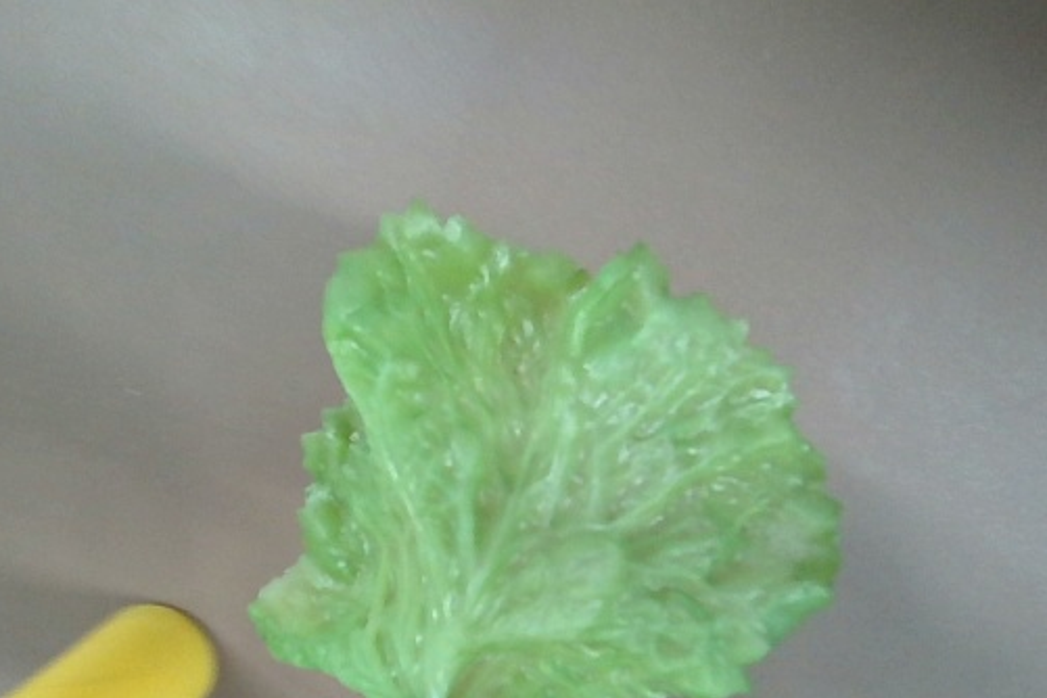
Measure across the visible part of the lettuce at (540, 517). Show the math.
Physical span ≈ 10.2 cm
Opposite edges: (311, 476), (833, 570)
Span in pixels = √((833 − 311)² + (570 − 476)²) = 530 px
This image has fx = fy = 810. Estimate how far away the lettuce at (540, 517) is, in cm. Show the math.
Distance from the camera = focal length × physical span ÷ span in pixels = 810 × 10.2 ÷ 530 = 15.6 cm
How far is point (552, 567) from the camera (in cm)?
14.7
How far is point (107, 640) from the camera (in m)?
0.283
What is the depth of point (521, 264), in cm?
14.3
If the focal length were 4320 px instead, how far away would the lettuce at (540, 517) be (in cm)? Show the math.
Distance from the camera = focal length × physical span ÷ span in pixels = 4320 × 10.2 ÷ 530 = 83.1 cm
